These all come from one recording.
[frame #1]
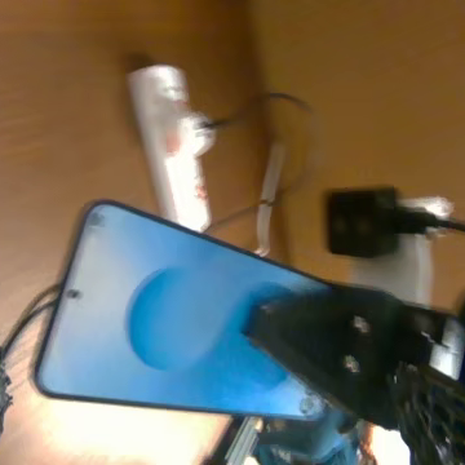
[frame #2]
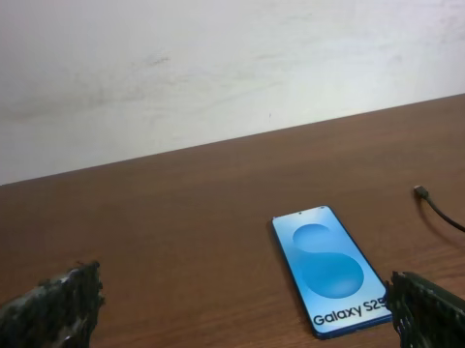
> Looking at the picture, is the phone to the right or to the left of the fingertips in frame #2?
right
